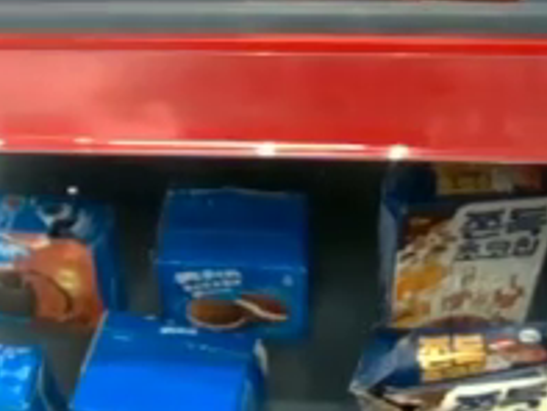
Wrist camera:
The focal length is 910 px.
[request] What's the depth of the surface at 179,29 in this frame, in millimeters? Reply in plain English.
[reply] Along the camera's viewing axis, the surface at 179,29 is 256 mm out.
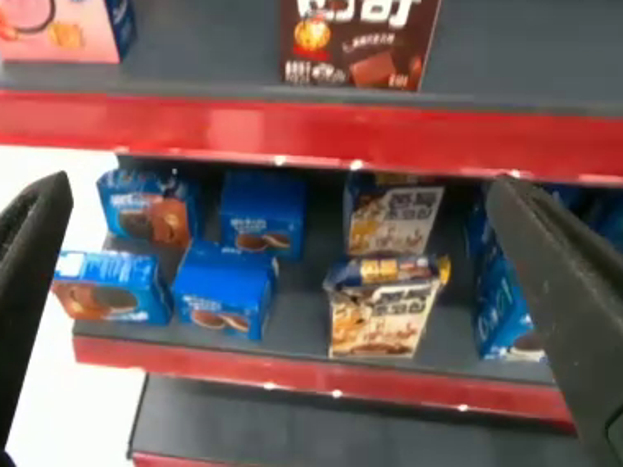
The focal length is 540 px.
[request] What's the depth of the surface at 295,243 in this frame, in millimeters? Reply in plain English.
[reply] Along the camera's viewing axis, the surface at 295,243 is 696 mm out.
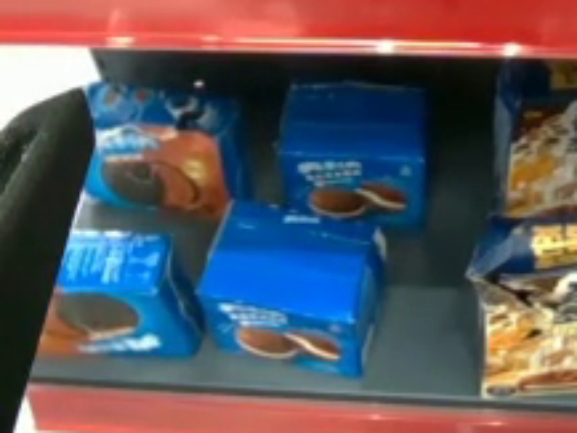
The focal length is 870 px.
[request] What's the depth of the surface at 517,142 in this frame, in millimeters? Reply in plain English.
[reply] Along the camera's viewing axis, the surface at 517,142 is 567 mm out.
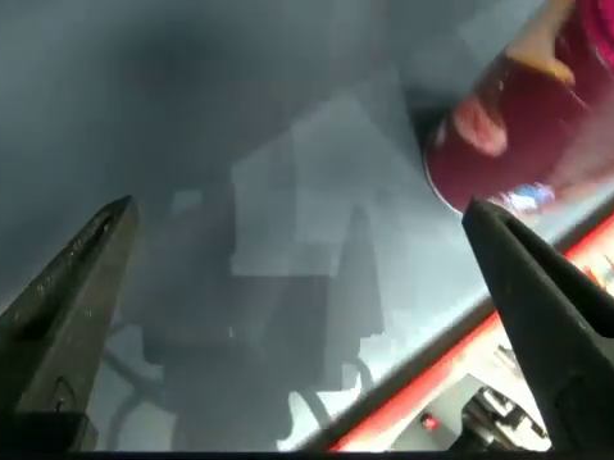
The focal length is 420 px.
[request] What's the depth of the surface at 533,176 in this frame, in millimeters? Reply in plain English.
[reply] Along the camera's viewing axis, the surface at 533,176 is 152 mm out.
